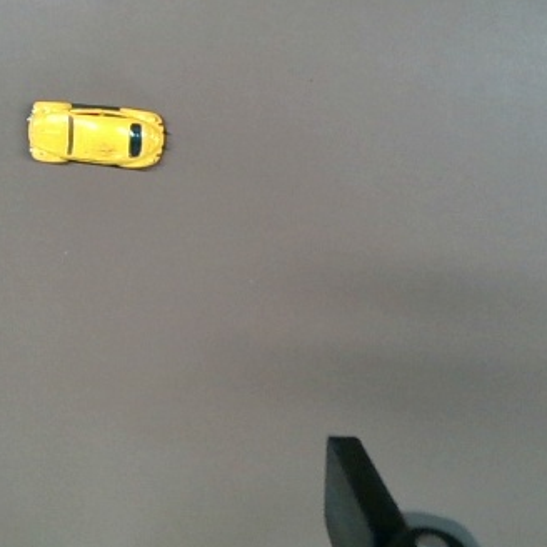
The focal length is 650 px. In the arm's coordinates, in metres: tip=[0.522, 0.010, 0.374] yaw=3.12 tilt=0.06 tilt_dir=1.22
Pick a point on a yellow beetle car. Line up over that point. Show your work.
Yellow beetle car: at (67, 132)
Where the gripper would land: (174, 210)
Offset right in the picture ≈ -0.080 m
Offset up in the picture ≈ 0.066 m
Picture right, in the arm's axes = (cos(yaw), sin(yaw)) = (cos(3.12), sin(3.12)) = (-1.000, 0.022)
Picture up, in the arm's axes = (-sin(yaw), cos(yaw)) = (-0.022, -1.000)
Move = offset right · picture right + offset up · picture up = -0.080 · (-1.000, 0.022) + 0.066 · (-0.022, -1.000) = (0.079, -0.068) m
Goal = tip + move = (0.522, 0.010) + (0.079, -0.068) = (0.601, -0.058) m
Distance to move = √(0.079² + (-0.068)²) = 0.104 m
Lined up before the move (within 0.02 m)? 0.104 ≥ 0.02, so no
